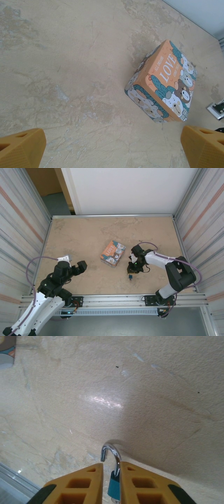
Can you see whether the point at (207,422) or the padlock near (113,487) is farther from the camera? the padlock near (113,487)
Could you check which is nearer to the camera, the point at (197,442) or the point at (38,466)? the point at (197,442)
How far away does the point at (9,480) sit from the point where this was shot? A rough figure will do. 29 cm
